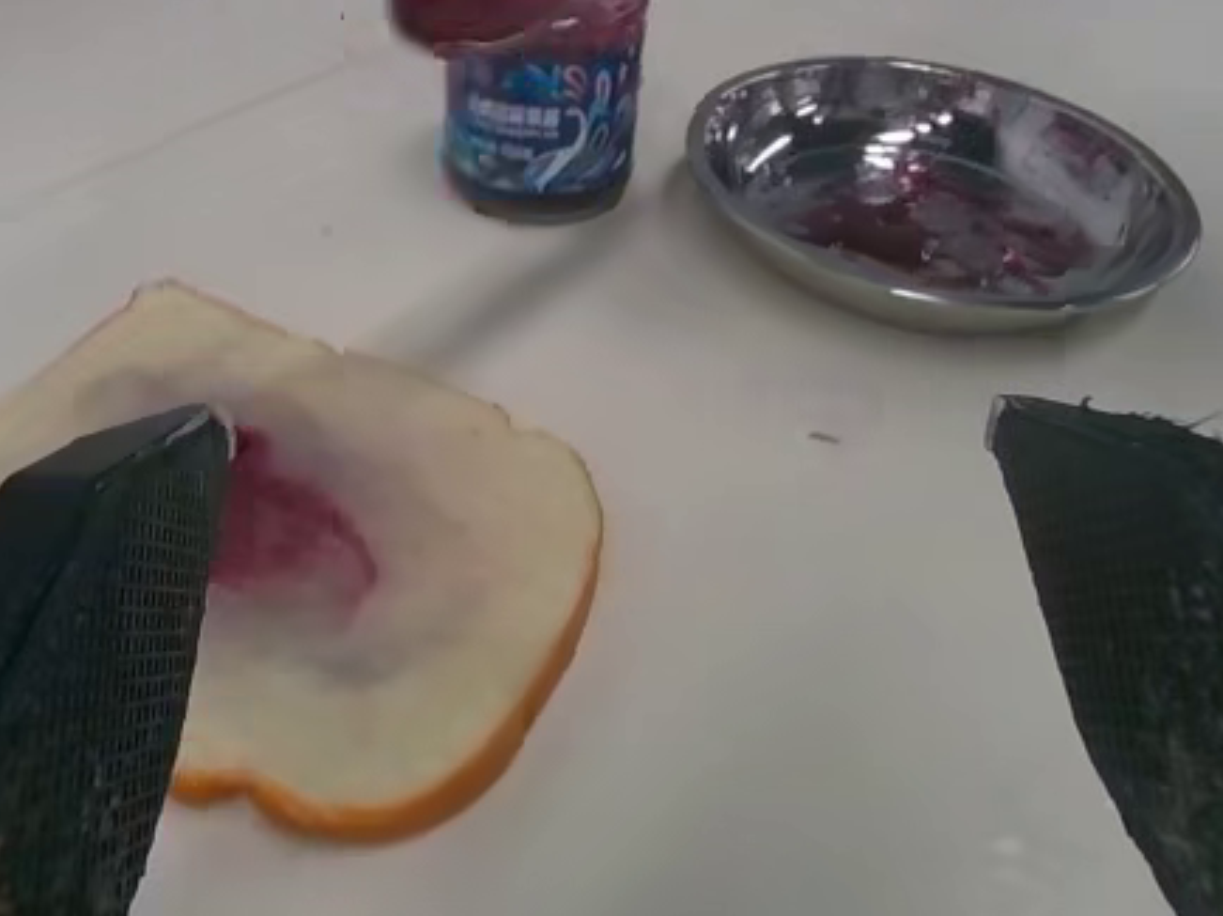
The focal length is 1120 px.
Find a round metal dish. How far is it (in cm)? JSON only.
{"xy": [928, 195], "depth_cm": 34.1}
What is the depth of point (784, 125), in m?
0.350
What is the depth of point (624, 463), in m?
0.252
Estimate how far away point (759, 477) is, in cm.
25.0
